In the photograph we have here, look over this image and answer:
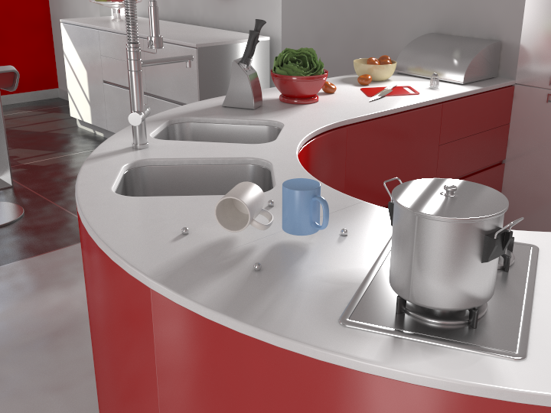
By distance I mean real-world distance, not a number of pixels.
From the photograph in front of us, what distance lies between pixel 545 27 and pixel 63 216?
2.73m

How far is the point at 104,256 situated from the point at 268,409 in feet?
1.66

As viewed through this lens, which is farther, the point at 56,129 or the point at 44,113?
the point at 44,113

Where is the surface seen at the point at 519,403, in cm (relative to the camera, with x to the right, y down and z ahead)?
(35, 28, 95)

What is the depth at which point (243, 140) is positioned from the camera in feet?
8.04

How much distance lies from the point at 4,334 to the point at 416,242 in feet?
7.14

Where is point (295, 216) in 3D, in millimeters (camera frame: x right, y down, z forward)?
(41, 20, 1394)

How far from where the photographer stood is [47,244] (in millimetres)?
3555

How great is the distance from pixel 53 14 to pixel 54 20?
6cm

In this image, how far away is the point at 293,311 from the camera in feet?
3.80

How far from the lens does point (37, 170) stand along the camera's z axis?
4680 mm

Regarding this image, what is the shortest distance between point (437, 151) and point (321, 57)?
1439 millimetres

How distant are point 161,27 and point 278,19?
3.08 ft

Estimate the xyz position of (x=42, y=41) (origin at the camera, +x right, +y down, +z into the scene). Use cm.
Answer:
(-223, -158, 662)

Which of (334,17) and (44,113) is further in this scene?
(44,113)

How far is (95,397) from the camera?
237cm

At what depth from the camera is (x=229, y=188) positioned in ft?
6.61

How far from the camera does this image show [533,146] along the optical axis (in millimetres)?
3198

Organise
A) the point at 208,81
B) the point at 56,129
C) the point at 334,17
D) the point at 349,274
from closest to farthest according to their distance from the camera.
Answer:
the point at 349,274
the point at 334,17
the point at 208,81
the point at 56,129

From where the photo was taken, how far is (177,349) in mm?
1264

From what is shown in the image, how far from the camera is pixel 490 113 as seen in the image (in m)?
3.11

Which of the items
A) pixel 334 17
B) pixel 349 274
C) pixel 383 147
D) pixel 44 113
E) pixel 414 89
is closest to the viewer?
pixel 349 274
